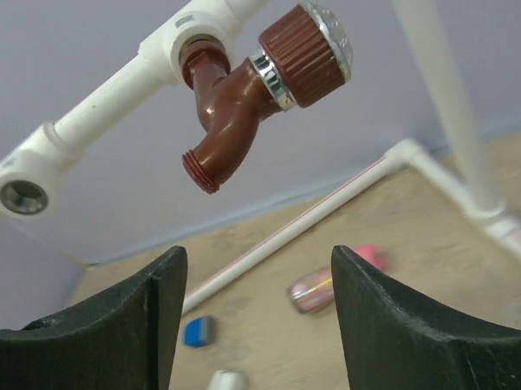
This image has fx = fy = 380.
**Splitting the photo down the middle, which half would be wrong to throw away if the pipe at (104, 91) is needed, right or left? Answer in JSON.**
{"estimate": "left"}

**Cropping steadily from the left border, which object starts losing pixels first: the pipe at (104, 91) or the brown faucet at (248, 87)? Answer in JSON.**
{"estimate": "the pipe"}

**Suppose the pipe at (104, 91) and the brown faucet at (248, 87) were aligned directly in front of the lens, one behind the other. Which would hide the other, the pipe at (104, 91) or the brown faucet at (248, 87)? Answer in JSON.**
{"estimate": "the brown faucet"}

